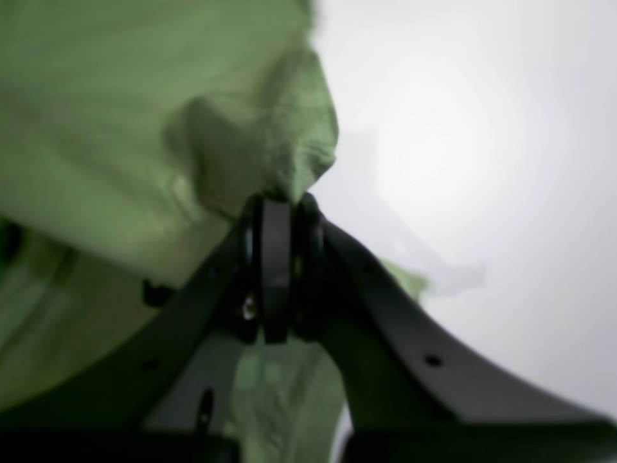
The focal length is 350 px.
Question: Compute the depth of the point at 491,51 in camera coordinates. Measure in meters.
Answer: approx. 0.237 meters

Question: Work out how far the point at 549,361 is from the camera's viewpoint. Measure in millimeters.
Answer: approx. 242 millimeters

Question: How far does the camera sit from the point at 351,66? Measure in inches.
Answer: approx. 8.4 inches

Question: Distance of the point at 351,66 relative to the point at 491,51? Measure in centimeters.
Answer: approx. 9.8 centimeters

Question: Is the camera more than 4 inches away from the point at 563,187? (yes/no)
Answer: yes

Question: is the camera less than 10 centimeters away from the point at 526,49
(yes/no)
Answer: no

